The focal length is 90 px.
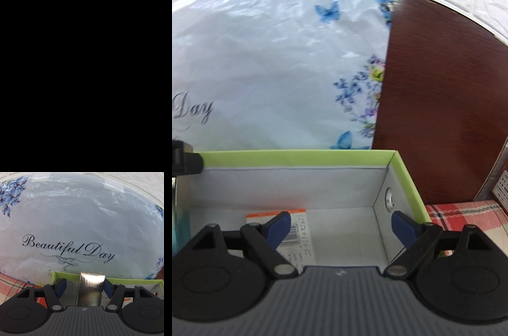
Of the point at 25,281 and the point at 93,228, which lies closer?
the point at 93,228

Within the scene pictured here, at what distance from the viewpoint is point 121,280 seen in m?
0.169

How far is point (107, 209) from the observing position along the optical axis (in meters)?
0.118

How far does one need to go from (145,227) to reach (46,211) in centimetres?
15.9

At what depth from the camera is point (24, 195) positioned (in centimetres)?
10.5

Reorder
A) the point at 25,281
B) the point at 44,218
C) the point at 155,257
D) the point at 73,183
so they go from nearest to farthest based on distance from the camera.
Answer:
1. the point at 73,183
2. the point at 44,218
3. the point at 155,257
4. the point at 25,281

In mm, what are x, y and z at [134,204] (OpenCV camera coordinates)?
(77, -74, 110)

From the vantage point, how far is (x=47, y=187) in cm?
10.2

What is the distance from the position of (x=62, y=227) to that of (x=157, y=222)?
0.164m

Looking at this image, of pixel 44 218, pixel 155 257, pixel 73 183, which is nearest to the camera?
pixel 73 183

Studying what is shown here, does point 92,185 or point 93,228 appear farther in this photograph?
point 93,228

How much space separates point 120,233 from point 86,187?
0.086 meters

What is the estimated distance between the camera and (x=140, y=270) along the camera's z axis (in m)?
0.179

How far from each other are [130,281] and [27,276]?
9.74 inches

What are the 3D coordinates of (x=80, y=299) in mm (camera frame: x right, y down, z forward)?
(-2, 67, 126)

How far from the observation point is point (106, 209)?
11.9 cm

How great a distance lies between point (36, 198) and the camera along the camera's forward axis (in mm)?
109

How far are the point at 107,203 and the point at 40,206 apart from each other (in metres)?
0.096

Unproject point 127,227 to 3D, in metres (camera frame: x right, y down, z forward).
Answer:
(0.071, -0.041, 0.131)

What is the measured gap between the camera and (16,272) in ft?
0.680

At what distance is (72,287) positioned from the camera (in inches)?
6.77

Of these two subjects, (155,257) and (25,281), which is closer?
(155,257)

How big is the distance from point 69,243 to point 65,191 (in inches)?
3.27
